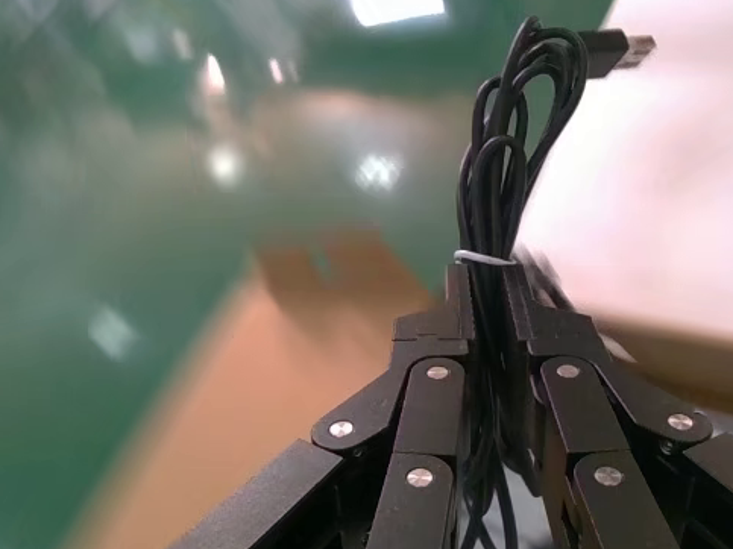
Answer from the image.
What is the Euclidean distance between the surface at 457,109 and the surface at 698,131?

~158.0 cm.

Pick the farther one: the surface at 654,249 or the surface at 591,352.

The surface at 654,249.

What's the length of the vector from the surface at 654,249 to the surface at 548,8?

~186.9 cm.

